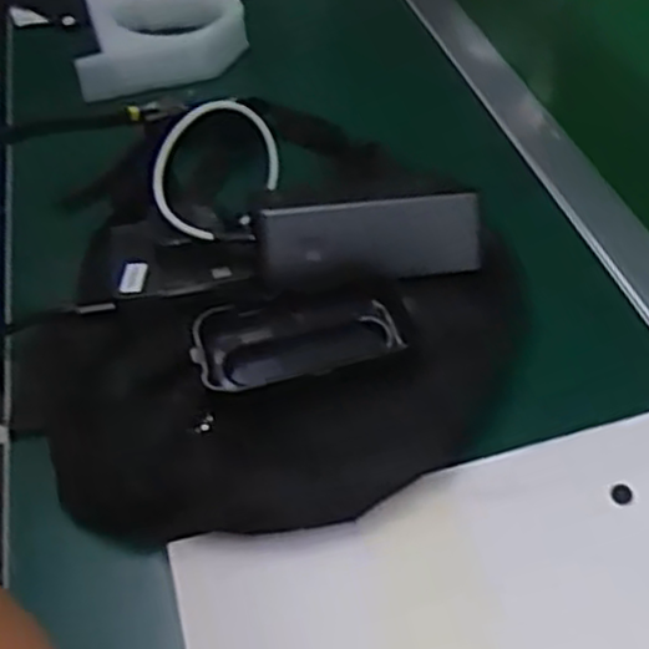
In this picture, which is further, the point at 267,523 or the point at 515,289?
the point at 515,289

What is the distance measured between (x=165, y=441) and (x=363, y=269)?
14.4cm

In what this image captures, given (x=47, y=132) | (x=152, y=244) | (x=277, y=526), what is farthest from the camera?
(x=47, y=132)

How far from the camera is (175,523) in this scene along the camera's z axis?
432 mm

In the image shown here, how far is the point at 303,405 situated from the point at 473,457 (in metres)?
0.087

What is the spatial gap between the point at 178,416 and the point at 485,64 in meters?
0.637

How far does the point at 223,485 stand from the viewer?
17.08 inches

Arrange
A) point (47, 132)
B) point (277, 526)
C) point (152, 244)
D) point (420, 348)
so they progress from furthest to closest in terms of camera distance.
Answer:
point (47, 132) → point (152, 244) → point (420, 348) → point (277, 526)

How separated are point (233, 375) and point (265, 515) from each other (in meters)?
0.079

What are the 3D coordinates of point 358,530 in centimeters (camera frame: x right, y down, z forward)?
(1.5, 9.2, 42.2)

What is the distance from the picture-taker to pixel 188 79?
72.3cm

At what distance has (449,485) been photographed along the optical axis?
0.444 meters

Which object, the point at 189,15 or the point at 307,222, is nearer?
the point at 307,222

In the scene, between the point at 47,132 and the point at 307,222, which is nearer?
the point at 307,222

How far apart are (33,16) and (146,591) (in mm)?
597

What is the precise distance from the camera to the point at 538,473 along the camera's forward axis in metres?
0.448

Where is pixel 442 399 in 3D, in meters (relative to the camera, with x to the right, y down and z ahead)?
(0.059, 0.037, 0.465)

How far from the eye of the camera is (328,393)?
1.497 feet

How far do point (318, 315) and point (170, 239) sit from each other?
0.318ft

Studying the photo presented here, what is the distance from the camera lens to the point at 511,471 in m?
0.450

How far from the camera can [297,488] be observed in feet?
1.427

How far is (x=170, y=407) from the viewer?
456mm

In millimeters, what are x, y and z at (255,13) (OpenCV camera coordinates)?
(-66, -298, 885)
